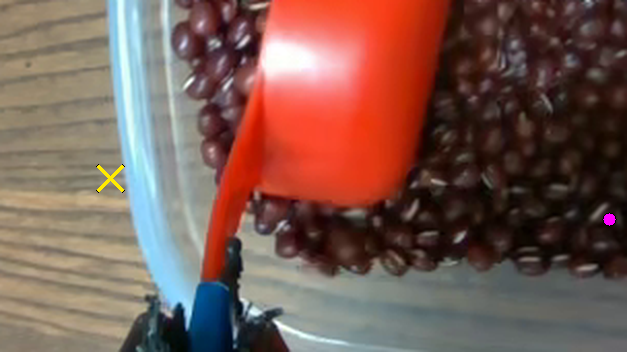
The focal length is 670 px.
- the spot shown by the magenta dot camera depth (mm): 155
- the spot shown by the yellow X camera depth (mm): 220
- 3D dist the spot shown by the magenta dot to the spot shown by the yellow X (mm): 147
